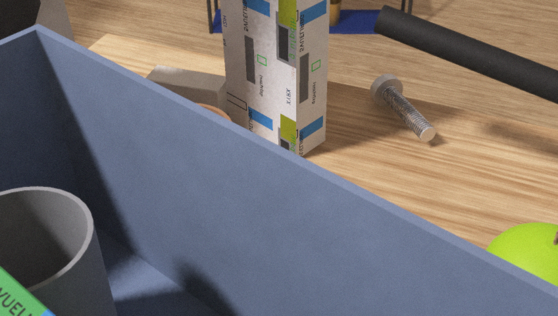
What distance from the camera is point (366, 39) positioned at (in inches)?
98.45

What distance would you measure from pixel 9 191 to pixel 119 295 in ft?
0.40

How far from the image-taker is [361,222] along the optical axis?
31.7cm

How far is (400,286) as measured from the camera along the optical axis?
32.1 cm

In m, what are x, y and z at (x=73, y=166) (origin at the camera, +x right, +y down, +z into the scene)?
(-0.152, 0.007, 0.506)

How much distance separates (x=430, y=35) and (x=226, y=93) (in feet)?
0.71

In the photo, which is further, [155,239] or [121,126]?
[155,239]

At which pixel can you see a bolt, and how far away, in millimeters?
(393,98), 638 millimeters

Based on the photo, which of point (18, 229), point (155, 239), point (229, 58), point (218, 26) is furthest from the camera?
point (218, 26)

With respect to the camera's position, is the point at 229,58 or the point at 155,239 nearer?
the point at 155,239

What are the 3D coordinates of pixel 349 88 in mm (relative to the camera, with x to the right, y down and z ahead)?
(71, -70, 688)

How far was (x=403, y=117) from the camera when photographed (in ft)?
2.04

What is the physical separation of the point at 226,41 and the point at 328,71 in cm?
176.5

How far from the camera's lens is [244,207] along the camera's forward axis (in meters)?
0.38

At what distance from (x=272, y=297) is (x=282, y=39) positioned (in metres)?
0.22

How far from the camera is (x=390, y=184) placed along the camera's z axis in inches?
22.56

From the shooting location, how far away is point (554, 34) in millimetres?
2506

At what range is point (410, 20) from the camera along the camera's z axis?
50.1 centimetres
